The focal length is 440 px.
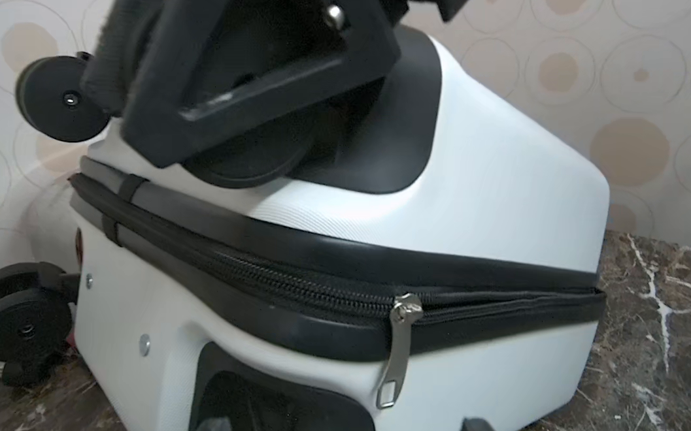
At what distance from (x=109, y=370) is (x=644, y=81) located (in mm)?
740

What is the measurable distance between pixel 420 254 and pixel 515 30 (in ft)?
2.118

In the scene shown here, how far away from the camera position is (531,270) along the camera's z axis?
270mm

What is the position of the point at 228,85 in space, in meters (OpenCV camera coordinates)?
(-0.034, -0.035, 0.124)

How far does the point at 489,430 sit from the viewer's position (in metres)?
0.090

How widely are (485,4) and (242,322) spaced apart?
71.8 centimetres

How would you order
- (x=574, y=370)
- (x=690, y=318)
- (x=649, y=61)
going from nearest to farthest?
(x=574, y=370) < (x=690, y=318) < (x=649, y=61)

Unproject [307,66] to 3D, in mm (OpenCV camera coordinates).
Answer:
(-11, -41, 127)

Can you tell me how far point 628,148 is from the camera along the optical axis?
26.87 inches

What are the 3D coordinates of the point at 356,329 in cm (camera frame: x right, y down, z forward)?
(0.4, 4.2, 17.7)

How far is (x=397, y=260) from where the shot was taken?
187mm

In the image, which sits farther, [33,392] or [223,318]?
[33,392]

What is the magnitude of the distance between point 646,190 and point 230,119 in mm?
758

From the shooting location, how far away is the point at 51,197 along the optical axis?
49.5cm

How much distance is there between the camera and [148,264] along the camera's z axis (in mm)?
230

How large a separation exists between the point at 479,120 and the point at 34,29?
542 mm

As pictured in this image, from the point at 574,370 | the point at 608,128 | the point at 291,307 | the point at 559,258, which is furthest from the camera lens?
the point at 608,128

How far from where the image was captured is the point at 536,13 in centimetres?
68.4

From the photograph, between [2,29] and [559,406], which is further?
[2,29]

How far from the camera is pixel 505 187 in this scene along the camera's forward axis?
0.760 feet

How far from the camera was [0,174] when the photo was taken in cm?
50.9

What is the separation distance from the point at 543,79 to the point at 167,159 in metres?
0.731

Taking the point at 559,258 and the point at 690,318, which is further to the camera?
the point at 690,318
